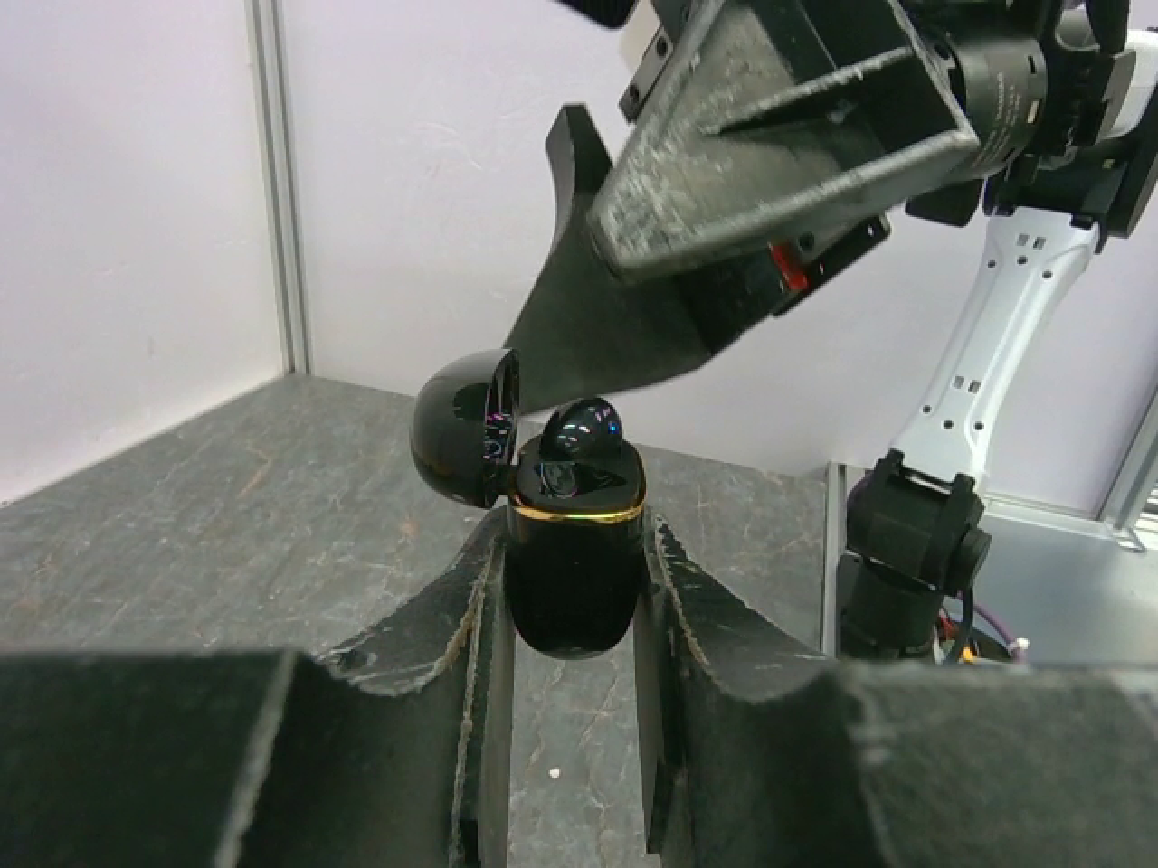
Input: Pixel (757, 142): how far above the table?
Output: 360 mm.
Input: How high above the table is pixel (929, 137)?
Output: 363 mm.
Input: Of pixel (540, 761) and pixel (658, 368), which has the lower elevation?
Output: Pixel (540, 761).
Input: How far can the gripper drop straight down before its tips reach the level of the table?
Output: 283 mm.
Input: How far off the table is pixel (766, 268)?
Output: 325 mm.
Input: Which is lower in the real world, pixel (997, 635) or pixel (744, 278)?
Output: Pixel (997, 635).
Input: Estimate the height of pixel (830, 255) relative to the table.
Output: 331 mm.
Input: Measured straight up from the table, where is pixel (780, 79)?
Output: 371 mm.
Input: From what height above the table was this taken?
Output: 365 mm.
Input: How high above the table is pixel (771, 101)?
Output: 367 mm.
